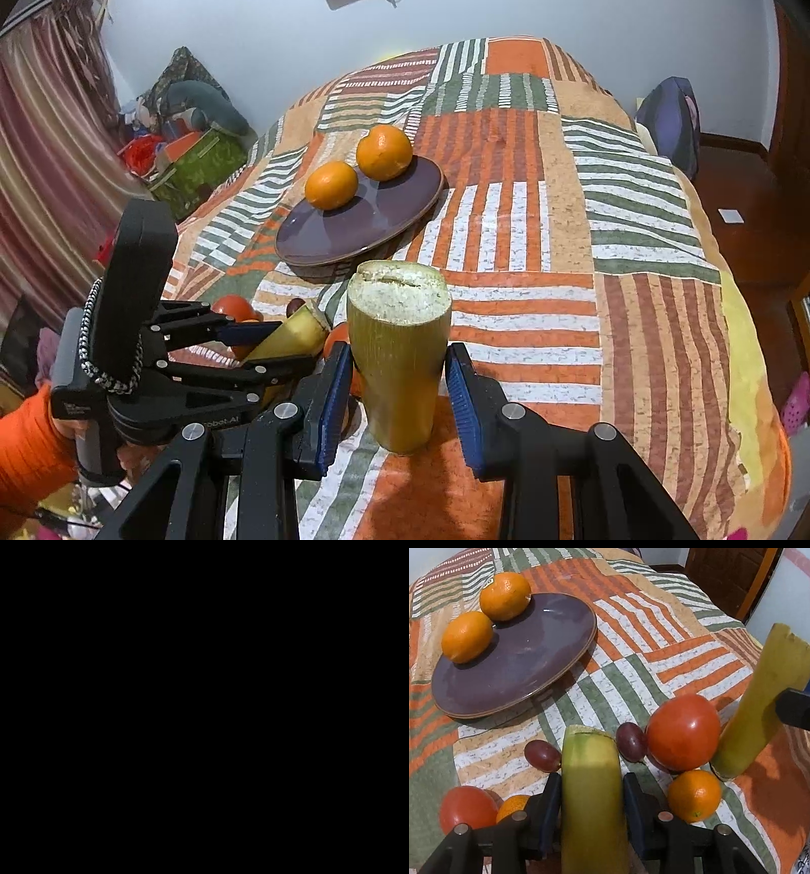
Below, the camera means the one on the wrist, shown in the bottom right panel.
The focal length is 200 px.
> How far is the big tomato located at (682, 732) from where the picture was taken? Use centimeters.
10.7 cm
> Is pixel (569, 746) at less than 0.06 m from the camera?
No
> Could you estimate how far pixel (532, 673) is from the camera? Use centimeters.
16.7 cm
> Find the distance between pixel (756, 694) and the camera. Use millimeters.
87 mm
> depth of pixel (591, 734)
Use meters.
0.116 m
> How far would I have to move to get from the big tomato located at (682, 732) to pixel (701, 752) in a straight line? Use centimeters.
1.9 cm
